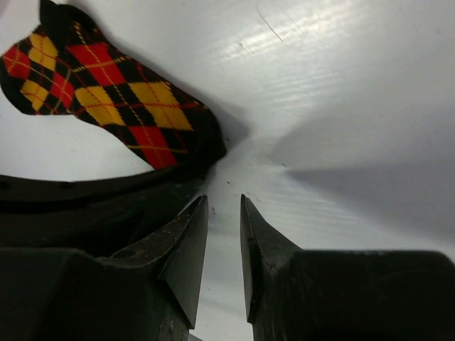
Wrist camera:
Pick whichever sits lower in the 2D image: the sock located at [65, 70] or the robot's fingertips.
the robot's fingertips

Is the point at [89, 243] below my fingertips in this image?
yes

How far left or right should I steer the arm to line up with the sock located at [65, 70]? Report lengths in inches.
left: 5.6 in

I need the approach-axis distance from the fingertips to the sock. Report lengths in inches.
5.4 in

